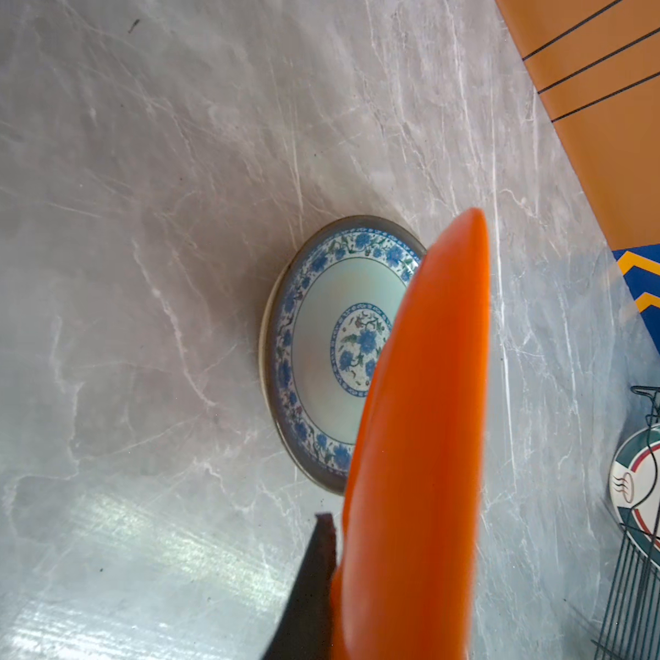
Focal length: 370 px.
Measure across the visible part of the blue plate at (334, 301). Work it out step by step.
Physical size ≈ 12.6 cm
Opposite edges: (287, 449), (367, 216)
Size in pixels = √((367 − 287)² + (449 − 216)²) = 246 px
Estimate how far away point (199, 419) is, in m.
0.190
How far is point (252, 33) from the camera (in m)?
0.206
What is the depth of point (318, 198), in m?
0.230
